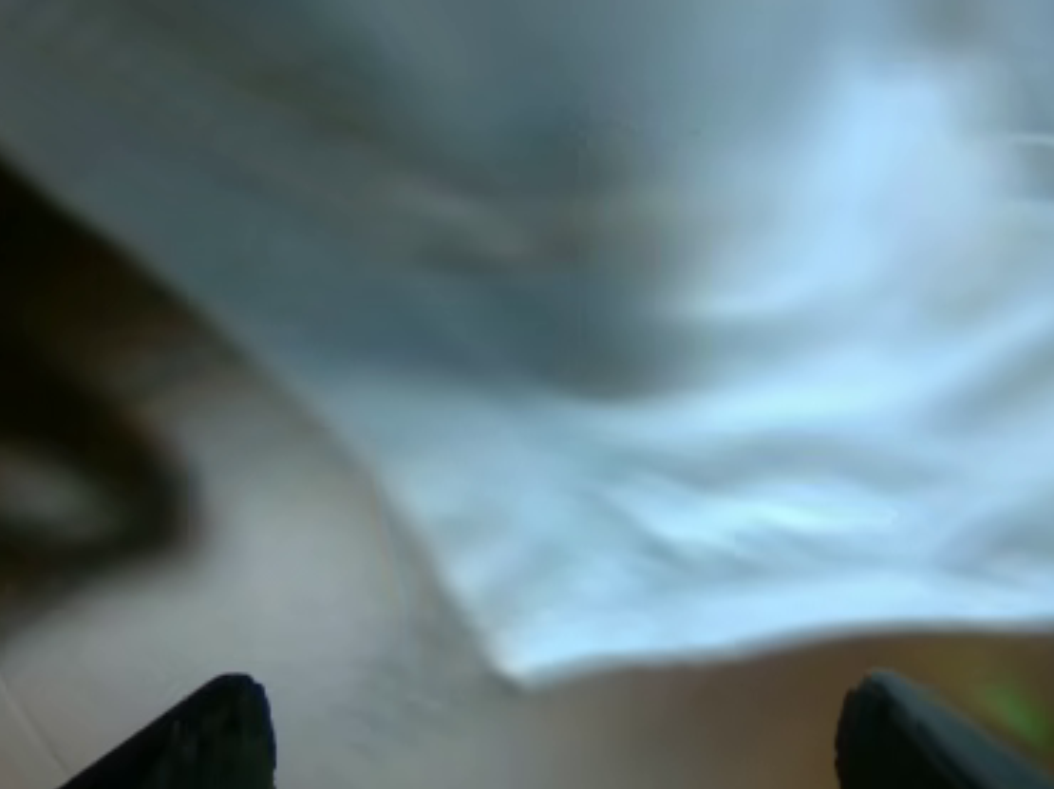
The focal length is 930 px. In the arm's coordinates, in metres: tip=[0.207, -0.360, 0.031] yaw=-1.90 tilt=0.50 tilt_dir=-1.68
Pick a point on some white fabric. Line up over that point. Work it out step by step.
White fabric: at (910, 166)
Going straight down, the gripper lands at: (419, 551)
Gap right in the image ≈ 0.081 m
Gap up in the image ≈ 0.049 m
Image right, in the arm's axes = (cos(yaw), sin(yaw)) = (cos(-1.90), sin(-1.90)) = (-0.323, -0.946)
Image up, in the arm's axes = (-sin(yaw), cos(yaw)) = (0.946, -0.323)
Move = gap right × image right + gap up × image up = 0.081 × (-0.323, -0.946) + 0.049 × (0.946, -0.323) = (0.020, -0.092) m
New position = tip + move = (0.207, -0.360) + (0.020, -0.092) = (0.227, -0.452) m
Length of the move = √(0.020² + (-0.092)²) = 0.094 m
Already lined up (within 0.02 m)? 0.094 ≥ 0.02, so no
